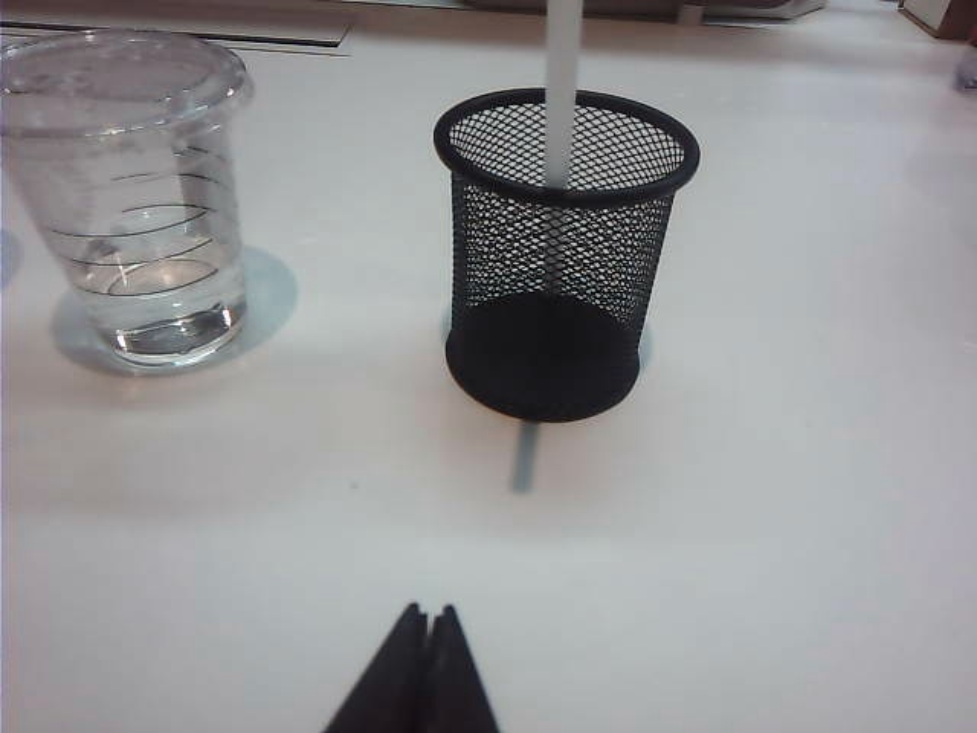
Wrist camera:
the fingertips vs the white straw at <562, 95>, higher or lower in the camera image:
lower
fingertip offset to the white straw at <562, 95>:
right 0.03 m / up 0.04 m / forward 0.16 m
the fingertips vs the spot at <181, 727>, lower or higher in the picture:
higher
